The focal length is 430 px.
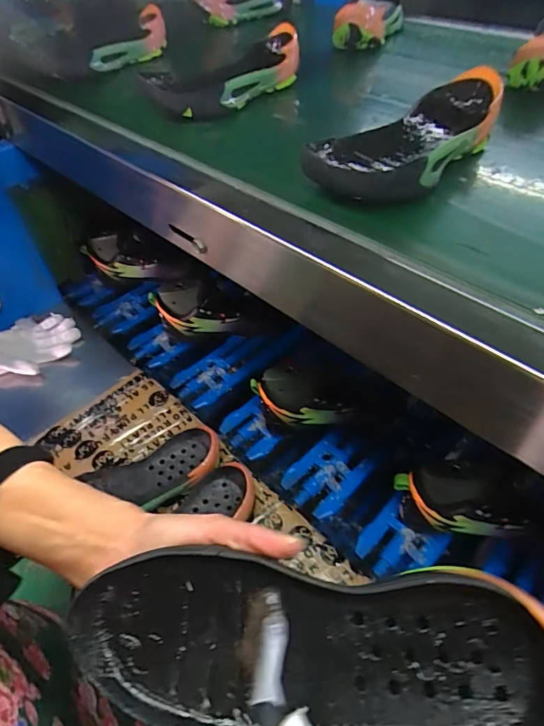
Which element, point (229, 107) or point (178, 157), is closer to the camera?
point (178, 157)

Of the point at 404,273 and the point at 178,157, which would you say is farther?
the point at 178,157

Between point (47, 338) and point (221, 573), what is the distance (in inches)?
28.03

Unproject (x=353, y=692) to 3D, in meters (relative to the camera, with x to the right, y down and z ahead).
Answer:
(0.042, 0.170, 0.223)

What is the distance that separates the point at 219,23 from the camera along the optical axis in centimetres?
83.3

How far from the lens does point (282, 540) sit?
0.815 ft

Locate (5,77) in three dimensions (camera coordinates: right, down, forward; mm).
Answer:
(-414, -443, 674)

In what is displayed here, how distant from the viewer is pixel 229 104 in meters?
0.53

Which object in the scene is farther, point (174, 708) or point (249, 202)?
point (249, 202)

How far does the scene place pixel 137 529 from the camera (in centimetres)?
28.2

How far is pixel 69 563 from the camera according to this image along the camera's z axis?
0.28m

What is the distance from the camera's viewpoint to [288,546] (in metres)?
0.25

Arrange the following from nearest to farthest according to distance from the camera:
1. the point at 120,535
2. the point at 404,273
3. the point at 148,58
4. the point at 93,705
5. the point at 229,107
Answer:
the point at 120,535 < the point at 404,273 < the point at 93,705 < the point at 229,107 < the point at 148,58

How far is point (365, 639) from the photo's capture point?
0.23 m

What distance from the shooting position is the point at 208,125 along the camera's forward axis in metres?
0.53

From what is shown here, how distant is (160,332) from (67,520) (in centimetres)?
60.9

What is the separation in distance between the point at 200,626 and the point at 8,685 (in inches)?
6.87

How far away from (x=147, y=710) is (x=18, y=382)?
2.262 ft

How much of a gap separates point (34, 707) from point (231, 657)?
0.19 metres

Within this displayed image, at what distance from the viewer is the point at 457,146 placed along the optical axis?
0.40 m

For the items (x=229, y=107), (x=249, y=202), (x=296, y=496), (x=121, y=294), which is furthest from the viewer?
(x=121, y=294)

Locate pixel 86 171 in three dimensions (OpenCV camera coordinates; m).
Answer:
(-0.238, -0.246, 0.558)

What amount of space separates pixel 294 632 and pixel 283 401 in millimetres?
421
